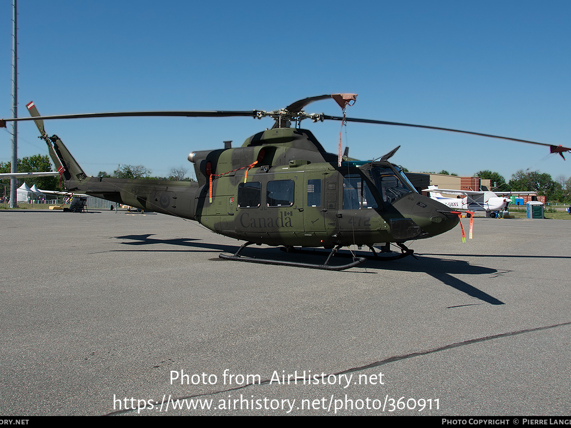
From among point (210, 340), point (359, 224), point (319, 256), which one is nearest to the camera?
point (210, 340)

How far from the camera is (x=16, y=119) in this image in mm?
8264

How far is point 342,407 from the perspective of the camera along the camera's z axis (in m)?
2.91

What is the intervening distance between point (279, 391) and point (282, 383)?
16 centimetres

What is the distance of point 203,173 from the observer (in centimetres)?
1060

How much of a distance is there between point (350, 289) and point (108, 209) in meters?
53.2

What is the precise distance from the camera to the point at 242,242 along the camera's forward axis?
14.4 m

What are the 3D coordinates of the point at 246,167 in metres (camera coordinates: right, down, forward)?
(-1.01, -1.20, 10.05)

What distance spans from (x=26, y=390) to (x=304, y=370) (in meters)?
2.24

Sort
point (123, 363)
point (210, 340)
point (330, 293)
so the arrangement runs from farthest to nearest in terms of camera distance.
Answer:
1. point (330, 293)
2. point (210, 340)
3. point (123, 363)

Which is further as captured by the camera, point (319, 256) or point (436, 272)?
point (319, 256)

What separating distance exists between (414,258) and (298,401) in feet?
28.0

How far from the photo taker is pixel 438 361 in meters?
3.73

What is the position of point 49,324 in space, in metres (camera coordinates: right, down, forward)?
(-2.85, 1.33, 4.63)

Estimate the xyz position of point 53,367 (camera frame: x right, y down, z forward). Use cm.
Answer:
(-207, 137, 342)

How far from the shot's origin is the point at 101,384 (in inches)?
123

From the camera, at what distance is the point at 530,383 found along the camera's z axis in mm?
3324

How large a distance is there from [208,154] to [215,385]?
818 centimetres

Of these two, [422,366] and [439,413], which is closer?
[439,413]

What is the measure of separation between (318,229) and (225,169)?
3.17m

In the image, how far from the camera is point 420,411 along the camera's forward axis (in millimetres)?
2886

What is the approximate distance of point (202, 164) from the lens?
10.6m
